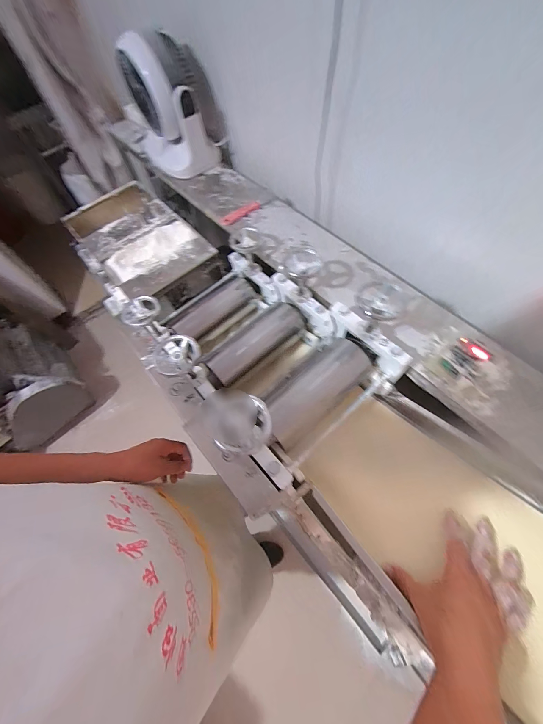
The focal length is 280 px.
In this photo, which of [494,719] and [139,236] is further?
[139,236]

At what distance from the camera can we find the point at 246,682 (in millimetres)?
1160

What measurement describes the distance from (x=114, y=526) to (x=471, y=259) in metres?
0.774

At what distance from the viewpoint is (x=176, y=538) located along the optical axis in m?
0.413

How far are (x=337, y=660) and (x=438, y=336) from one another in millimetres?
1396

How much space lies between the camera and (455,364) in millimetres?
528

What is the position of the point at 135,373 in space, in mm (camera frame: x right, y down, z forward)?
(-970, 80, 2003)

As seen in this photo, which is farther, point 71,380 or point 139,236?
point 71,380

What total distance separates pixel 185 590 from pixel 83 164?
6.034 feet

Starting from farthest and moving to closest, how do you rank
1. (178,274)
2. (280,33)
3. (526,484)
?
(178,274)
(280,33)
(526,484)

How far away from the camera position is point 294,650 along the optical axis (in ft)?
3.928

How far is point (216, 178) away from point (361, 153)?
1.397 ft

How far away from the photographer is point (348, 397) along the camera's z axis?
53.7cm

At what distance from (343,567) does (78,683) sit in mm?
674

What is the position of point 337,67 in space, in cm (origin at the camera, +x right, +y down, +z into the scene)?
(11.3, -50.4, 48.1)

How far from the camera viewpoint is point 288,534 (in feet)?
4.434

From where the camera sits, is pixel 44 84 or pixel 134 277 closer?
pixel 134 277

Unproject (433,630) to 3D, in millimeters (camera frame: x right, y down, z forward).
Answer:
(185, 306, 320)

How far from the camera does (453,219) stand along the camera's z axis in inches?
22.59

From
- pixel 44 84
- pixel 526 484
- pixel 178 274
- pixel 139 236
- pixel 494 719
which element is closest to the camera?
pixel 494 719

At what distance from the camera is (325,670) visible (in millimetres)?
1140

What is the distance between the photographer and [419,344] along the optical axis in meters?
0.551

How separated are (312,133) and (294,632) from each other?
203.7 cm
